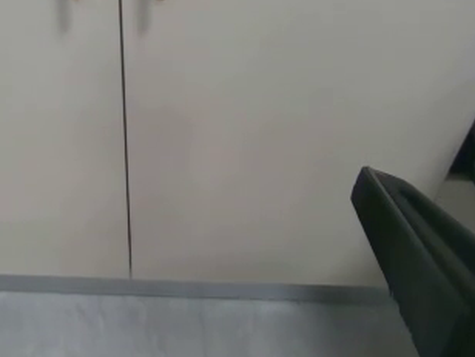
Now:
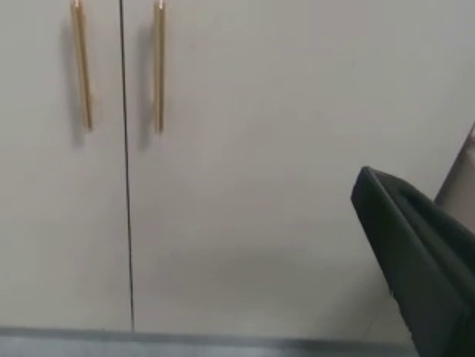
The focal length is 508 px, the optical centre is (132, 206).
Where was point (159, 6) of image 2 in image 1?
out of view
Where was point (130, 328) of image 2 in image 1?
[127, 276]
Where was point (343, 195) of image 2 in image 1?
[376, 94]
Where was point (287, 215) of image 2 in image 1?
[310, 123]
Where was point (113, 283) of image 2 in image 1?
[108, 217]
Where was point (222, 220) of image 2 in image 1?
[234, 130]
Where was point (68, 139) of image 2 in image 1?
[52, 21]
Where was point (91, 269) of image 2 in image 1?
[83, 199]
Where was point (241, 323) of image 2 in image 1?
[253, 267]
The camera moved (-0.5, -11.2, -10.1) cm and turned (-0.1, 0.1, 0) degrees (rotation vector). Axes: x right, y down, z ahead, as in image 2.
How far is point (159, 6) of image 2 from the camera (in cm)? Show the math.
In image 1: out of view, so can't triangulate
Estimated depth ≈ 48.2 cm
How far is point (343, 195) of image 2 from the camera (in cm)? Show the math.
In image 1: (376, 94)
Lens distortion: small
Without the rotation = (376, 94) rotated by (0.1, -0.1, 0) degrees = (375, 93)
Parallax in y = 93 − 195 = -102 px
Pixels from centre = 93 − 206 = -113 px
Depth = (focal length × move down − pixels from centre × move ahead) ÷ parallax = (508 × (-11.2) − (-113) × (-10.1)) ÷ (-102) = (-5689.6 − 1141.3) ÷ (-102) = -6830.9 ÷ (-102) = 67.0 cm
